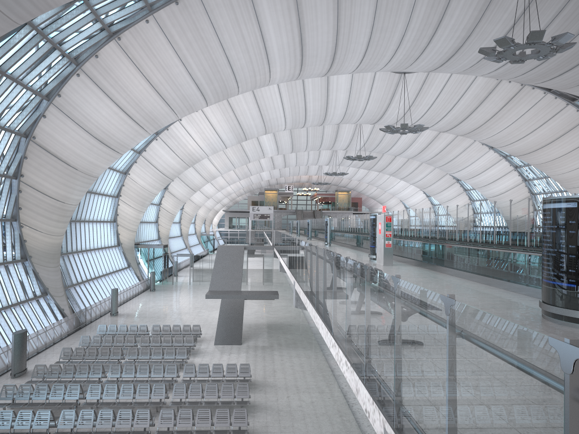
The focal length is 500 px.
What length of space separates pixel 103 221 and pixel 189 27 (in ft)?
75.3

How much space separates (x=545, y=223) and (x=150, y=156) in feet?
132

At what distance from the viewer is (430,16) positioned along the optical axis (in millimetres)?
26949

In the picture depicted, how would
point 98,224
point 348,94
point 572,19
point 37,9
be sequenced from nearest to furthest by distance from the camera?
1. point 37,9
2. point 572,19
3. point 98,224
4. point 348,94

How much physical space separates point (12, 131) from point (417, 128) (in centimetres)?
2864

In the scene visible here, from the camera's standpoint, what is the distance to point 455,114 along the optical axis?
155 feet

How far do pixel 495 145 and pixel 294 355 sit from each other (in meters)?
37.8

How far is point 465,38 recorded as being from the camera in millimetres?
28901

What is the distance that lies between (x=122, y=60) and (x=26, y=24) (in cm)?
589

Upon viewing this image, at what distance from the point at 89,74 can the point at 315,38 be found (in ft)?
39.4

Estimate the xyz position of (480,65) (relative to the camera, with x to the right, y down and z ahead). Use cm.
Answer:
(1240, -983, 3248)

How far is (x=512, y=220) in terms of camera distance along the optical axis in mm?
14247

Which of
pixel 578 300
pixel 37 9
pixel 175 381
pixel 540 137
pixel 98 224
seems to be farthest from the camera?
pixel 540 137

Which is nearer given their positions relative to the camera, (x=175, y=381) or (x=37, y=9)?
(x=37, y=9)

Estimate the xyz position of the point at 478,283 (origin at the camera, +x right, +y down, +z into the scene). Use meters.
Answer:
(4.66, 1.66, 12.40)

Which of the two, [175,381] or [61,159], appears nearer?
[175,381]

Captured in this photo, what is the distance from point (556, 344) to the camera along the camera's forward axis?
159cm

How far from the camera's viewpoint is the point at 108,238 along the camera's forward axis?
44.1 m

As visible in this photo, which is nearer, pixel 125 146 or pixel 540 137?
pixel 125 146

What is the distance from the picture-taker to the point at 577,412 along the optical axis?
1.53 metres

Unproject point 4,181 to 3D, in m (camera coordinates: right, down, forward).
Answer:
(-14.51, -1.83, 25.55)

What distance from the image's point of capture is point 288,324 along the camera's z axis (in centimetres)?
3199

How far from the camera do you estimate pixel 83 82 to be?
981 inches
